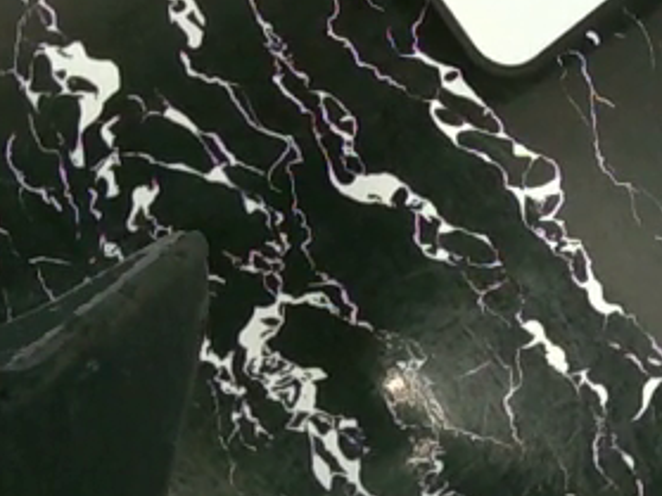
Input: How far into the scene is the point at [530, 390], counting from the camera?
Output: 42.6cm or so.
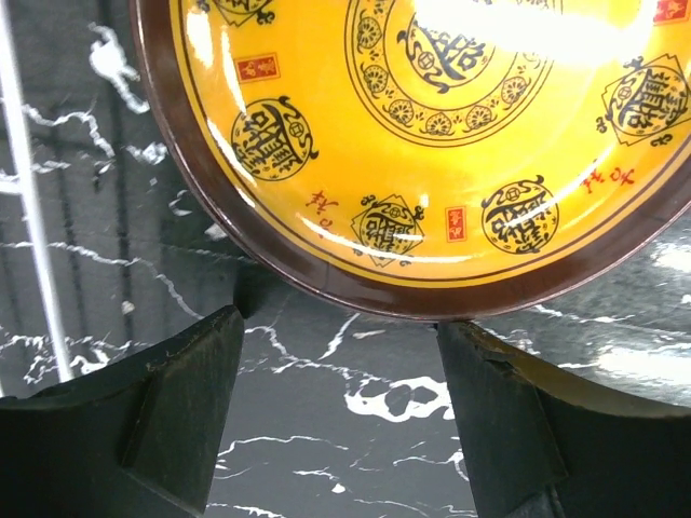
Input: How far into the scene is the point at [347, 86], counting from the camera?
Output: 11.1cm or so.
